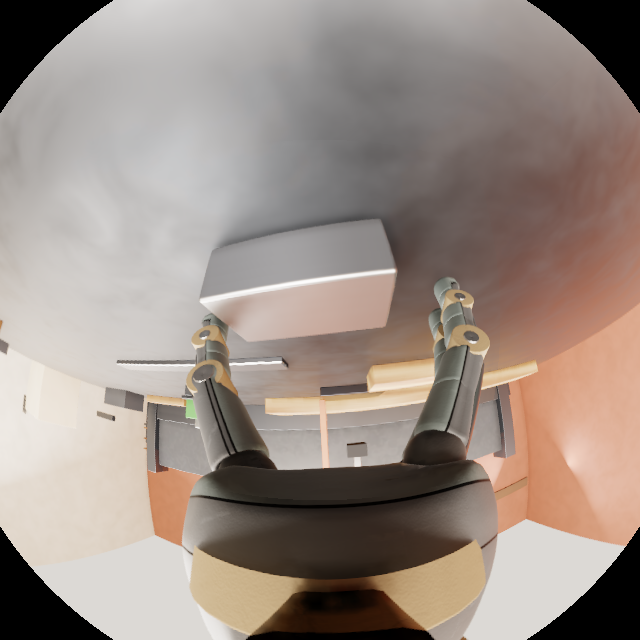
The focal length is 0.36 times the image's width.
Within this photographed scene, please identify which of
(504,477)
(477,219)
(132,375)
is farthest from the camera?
(504,477)

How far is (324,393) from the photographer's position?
46.0 cm

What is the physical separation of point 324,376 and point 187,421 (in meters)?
0.816

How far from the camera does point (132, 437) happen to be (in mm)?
2449

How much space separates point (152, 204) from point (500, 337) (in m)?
0.388

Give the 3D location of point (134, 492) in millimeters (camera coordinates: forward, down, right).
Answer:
(2026, 2736, -2942)

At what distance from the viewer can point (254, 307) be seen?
9.3cm

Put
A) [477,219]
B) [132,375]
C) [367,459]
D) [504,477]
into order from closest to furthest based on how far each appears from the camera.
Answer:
[477,219], [132,375], [367,459], [504,477]

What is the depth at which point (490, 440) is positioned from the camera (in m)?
0.676

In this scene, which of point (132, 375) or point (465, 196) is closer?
point (465, 196)

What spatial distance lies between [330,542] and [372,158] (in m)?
0.099

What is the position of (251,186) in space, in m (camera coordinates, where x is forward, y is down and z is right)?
(0.072, -0.049, -0.025)

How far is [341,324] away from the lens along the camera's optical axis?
0.113 metres

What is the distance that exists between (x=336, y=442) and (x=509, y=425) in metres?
0.745

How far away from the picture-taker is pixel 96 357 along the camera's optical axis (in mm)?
269

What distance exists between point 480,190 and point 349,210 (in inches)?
2.34

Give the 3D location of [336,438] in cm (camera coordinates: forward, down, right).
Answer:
(77.4, 44.0, 6.1)

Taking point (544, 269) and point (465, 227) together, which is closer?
point (465, 227)

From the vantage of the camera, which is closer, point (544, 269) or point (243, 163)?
point (243, 163)

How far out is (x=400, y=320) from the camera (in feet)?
0.607

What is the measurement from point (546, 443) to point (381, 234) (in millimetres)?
3987

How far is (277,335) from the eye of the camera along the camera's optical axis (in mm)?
122

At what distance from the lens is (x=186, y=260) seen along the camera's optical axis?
0.103 meters
